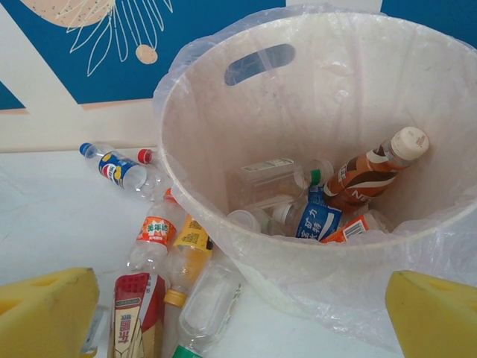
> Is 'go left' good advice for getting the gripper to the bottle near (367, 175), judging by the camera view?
No
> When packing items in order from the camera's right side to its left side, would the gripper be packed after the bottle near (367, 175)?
Yes
